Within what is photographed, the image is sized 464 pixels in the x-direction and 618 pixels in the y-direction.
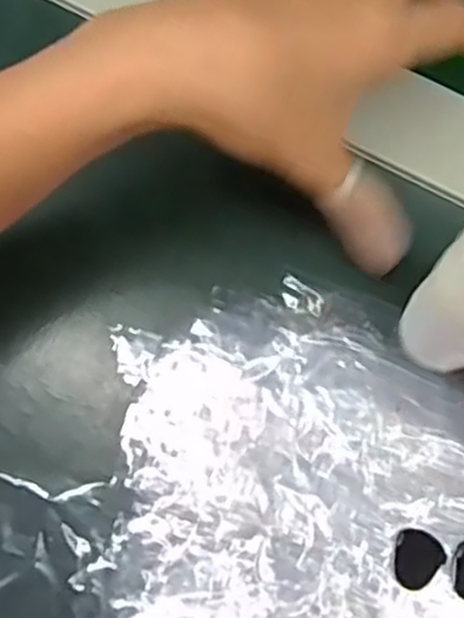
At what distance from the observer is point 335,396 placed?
0.908 ft

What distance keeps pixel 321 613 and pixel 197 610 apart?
39mm

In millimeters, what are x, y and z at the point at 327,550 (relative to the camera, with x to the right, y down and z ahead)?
(31, 77, 267)

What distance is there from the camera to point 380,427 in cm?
27.4

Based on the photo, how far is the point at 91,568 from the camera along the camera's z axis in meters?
0.28

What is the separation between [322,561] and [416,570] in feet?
0.10

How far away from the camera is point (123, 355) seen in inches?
11.46

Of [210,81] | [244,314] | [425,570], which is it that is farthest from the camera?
[244,314]

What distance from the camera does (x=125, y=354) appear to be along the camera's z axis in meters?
0.29

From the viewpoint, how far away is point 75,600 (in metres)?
0.28

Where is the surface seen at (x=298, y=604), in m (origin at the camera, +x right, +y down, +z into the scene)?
(0.022, 0.093, 0.265)

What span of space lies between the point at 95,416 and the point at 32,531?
0.136 ft

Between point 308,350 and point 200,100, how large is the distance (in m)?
0.10

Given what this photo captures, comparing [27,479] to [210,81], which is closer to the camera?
[210,81]

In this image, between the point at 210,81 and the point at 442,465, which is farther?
the point at 442,465

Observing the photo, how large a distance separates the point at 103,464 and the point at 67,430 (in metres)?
0.02

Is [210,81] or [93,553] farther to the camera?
[93,553]

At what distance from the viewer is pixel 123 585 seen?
274 millimetres

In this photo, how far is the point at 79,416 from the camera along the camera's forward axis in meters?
0.29

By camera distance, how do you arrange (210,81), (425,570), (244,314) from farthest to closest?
1. (244,314)
2. (425,570)
3. (210,81)

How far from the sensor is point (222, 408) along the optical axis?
280mm

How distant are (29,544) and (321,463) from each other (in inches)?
3.93

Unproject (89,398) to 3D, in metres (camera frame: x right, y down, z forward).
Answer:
(-0.049, 0.031, 0.289)
